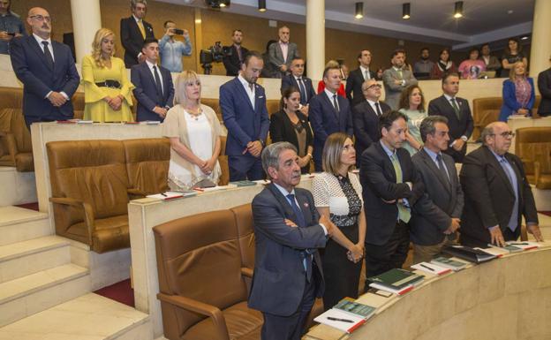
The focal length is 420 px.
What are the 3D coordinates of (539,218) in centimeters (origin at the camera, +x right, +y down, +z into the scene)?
(287, 53, 457)

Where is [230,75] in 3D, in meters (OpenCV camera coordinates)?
(-0.75, -1.56, 6.96)

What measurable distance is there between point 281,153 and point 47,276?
1.91 metres

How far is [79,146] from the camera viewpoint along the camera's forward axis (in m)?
3.20

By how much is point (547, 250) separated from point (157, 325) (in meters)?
2.43

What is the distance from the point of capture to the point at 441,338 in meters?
2.27

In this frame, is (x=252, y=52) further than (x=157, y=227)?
Yes

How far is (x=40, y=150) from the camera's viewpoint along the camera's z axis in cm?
318

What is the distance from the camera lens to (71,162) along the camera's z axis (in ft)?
10.3

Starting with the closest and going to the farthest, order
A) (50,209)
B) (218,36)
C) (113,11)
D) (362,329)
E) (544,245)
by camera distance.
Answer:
1. (362,329)
2. (544,245)
3. (50,209)
4. (113,11)
5. (218,36)

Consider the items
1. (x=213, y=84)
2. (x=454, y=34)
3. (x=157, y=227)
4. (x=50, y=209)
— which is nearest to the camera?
(x=157, y=227)

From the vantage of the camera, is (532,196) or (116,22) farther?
(116,22)

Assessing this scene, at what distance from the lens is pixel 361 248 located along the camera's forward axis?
2.41 meters

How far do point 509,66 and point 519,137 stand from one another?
3015 mm

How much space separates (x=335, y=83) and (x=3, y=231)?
2883mm

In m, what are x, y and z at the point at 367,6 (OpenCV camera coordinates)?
(2.12, -3.75, 9.66)

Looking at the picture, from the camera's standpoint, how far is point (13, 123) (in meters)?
4.16

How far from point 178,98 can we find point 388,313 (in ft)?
6.40

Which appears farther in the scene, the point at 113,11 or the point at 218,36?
the point at 218,36

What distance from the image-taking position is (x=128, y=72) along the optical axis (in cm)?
521

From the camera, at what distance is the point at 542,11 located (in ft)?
25.6

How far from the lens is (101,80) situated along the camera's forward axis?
3668mm

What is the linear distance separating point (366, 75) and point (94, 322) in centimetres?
440
